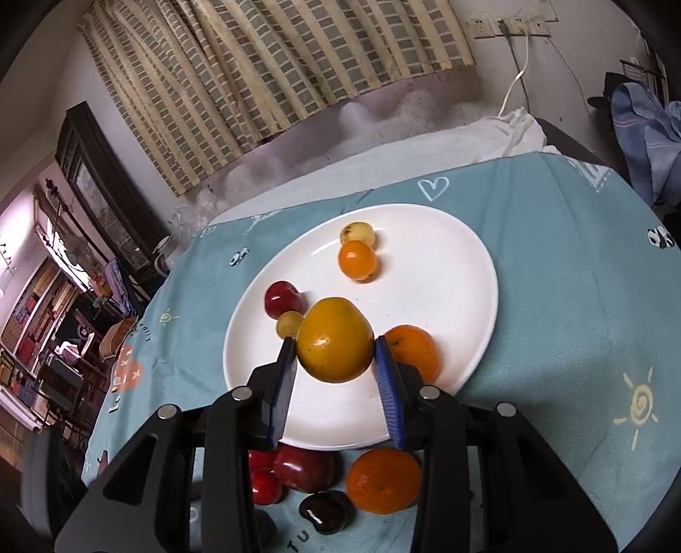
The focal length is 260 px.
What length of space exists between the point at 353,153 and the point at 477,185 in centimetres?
79.6

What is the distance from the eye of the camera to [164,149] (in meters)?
0.98

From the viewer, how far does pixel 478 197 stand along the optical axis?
0.25 metres

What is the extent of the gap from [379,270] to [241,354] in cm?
16.2

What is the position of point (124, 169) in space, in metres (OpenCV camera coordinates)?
(-1.337, -0.686, 1.135)

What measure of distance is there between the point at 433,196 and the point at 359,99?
730 millimetres

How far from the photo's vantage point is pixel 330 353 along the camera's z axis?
10.8 centimetres

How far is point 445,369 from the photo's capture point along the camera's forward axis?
0.509ft

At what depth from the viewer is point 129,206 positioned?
114.2cm

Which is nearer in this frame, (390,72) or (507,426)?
(507,426)

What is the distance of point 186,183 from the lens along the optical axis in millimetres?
1093

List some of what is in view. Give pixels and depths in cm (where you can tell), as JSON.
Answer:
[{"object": "red fruit", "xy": [280, 297], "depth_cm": 24.9}, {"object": "white towel", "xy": [490, 131], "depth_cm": 34.8}, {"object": "white plate", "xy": [460, 272], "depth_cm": 20.3}, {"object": "yellow-orange fruit", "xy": [333, 340], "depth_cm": 10.9}, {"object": "curtain", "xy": [277, 76], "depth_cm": 65.2}, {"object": "teal cloth", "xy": [575, 297]}]

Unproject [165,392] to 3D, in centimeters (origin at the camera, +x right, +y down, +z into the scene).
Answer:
(-24.0, 16.0, 28.2)

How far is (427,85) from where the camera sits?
2.270ft

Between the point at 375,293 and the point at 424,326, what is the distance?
0.207 ft

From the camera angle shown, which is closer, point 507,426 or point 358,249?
point 507,426

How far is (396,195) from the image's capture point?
33.8cm

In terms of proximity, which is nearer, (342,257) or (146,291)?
(342,257)
